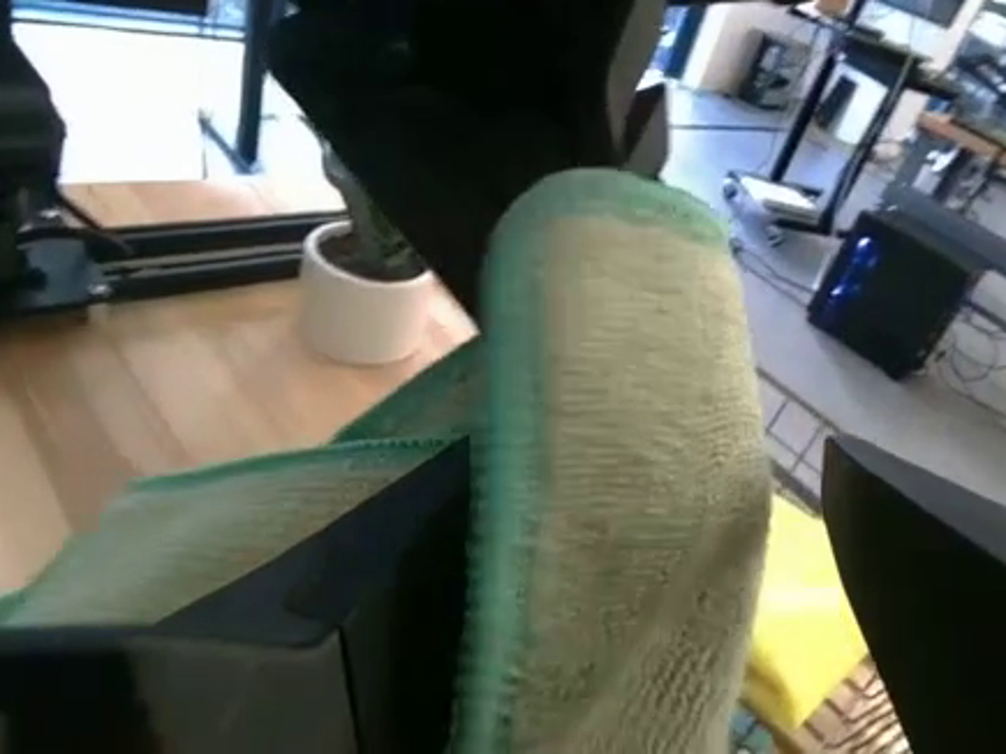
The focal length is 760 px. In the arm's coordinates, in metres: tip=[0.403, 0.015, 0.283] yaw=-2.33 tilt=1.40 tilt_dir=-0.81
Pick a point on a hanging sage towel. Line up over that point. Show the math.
Hanging sage towel: at (616, 431)
Spot straight below the gripper: below the picture
Offset right in the picture ~ -0.012 m
Offset up in the picture ~ -0.013 m (measured parallel to the ground, though from here the point appears above the landing spot)
Picture right, in the arm's axes = (cos(yaw), sin(yaw)) = (cos(-2.33), sin(-2.33)) = (-0.688, -0.725)
Picture up, in the arm's axes = (-sin(yaw), cos(yaw)) = (0.725, -0.688)
Move = offset right * picture right + offset up * picture up = -0.012 * (-0.688, -0.725) + (-0.013) * (0.725, -0.688) = (-0.001, 0.018) m
New position = tip + move = (0.403, 0.015) + (-0.001, 0.018) = (0.402, 0.033) m
Length of the move = sqrt((-0.001)**2 + 0.018**2) = 0.018 m
Already lined up (within 0.02 m)? 0.018 < 0.02, so yes
